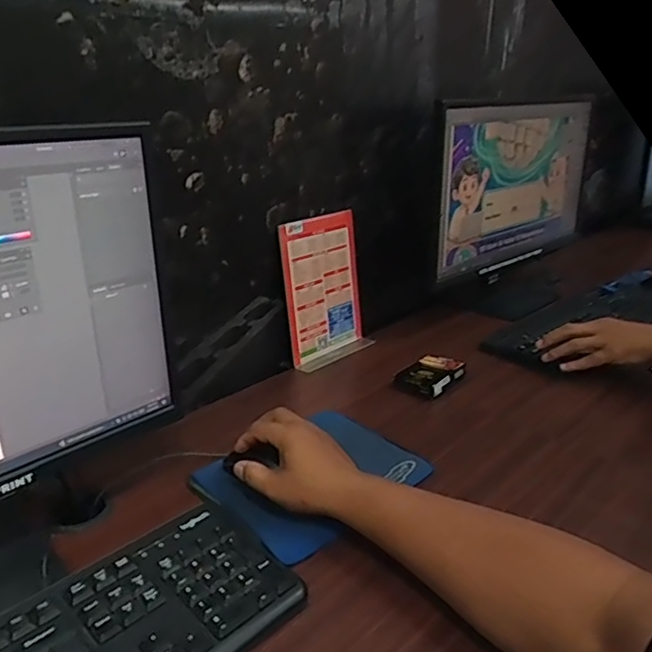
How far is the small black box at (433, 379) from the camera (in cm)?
84.0
